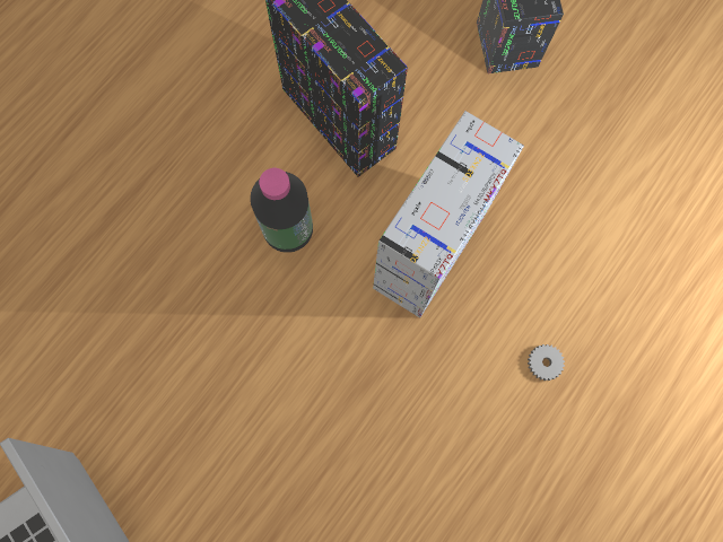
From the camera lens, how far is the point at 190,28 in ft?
3.138

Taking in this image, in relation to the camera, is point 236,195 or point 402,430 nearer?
point 402,430

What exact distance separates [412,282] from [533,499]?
0.968 ft

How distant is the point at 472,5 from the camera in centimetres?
97.0

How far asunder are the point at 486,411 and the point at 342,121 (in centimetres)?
36.8

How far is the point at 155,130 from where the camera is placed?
0.922 meters

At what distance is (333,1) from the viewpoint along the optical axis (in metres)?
0.739

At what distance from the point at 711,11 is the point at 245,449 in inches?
32.49

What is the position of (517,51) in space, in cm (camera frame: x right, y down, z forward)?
(19.3, -27.1, 90.0)

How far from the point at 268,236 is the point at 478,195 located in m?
0.266

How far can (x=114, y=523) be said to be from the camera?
79.4 centimetres

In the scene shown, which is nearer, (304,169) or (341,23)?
(341,23)

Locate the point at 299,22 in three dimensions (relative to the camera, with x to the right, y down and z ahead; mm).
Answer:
(-61, -248, 733)

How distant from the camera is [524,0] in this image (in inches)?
32.89

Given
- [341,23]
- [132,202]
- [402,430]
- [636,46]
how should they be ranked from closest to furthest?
[341,23] → [402,430] → [132,202] → [636,46]

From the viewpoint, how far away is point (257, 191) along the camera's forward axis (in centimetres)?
77.0

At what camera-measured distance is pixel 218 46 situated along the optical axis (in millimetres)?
951
